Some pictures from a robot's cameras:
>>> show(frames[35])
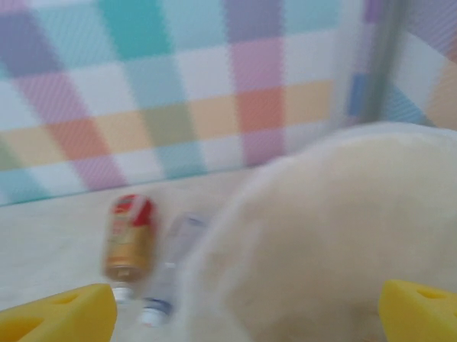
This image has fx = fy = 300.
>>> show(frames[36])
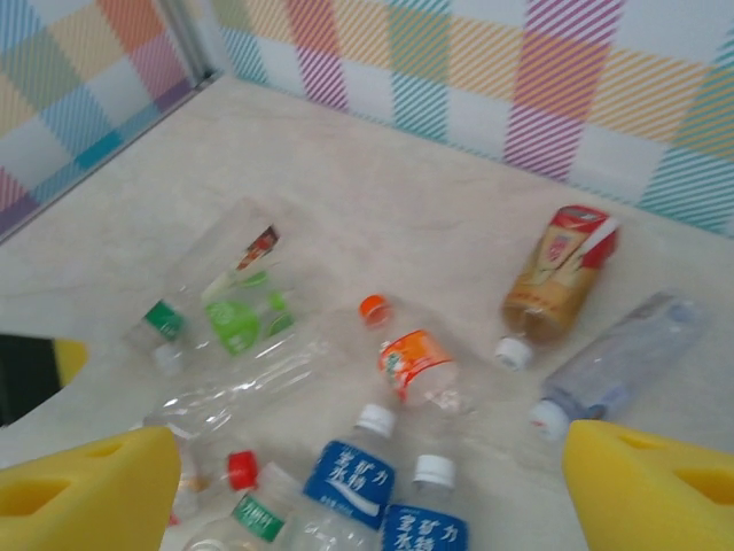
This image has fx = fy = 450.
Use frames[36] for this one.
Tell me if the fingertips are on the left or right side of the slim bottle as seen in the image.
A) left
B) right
A
